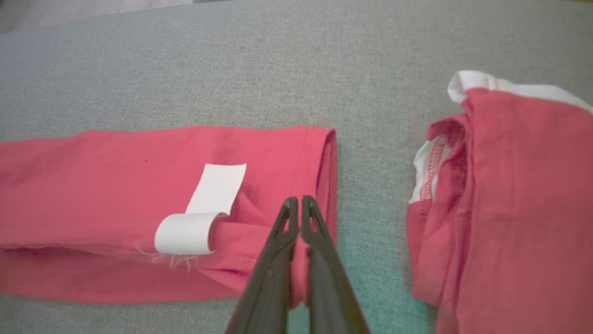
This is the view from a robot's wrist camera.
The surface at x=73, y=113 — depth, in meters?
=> 0.216 meters
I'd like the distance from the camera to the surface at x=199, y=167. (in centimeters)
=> 15.6 centimeters
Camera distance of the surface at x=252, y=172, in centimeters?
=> 14.8 centimeters
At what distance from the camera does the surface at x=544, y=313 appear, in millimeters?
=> 85 millimeters
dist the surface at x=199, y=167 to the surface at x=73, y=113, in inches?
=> 6.9 inches
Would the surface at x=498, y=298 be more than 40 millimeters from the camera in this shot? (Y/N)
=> Y
